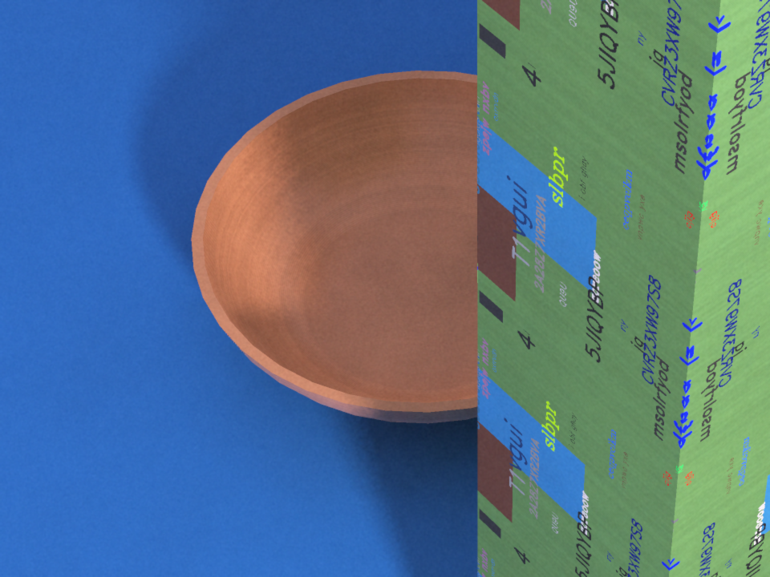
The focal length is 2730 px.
1. How far into the scene is pixel (x=516, y=482), counting from the camera?
53.7 centimeters
2. How far into the scene is pixel (x=435, y=348), counting from the camera?
71.3 centimeters
3. How far into the scene is pixel (x=657, y=345), counting from the camera?
46.3 centimeters
4. How far into the scene is pixel (x=767, y=89), counting from the camera?
41.9 centimeters
5. How far into the scene is pixel (x=452, y=345), counting from the camera?
71.3 centimeters
6. How far into the scene is pixel (x=125, y=534), counting from the camera?
68.1 centimeters
7. Could you estimate how far pixel (x=468, y=556) is from the camera?
67.4 centimeters
